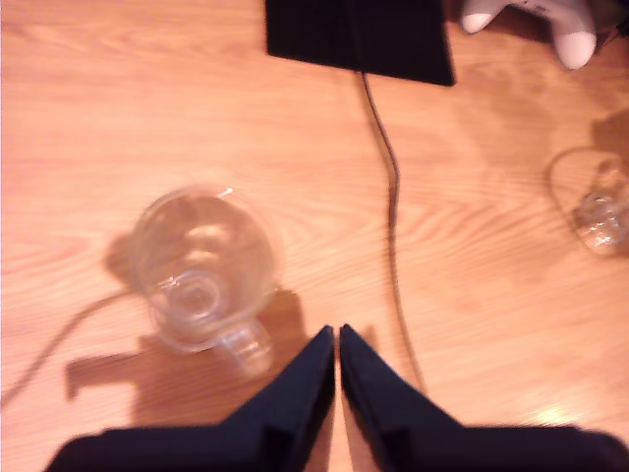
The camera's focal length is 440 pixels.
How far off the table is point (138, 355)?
about 0.000 metres
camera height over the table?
about 0.298 metres
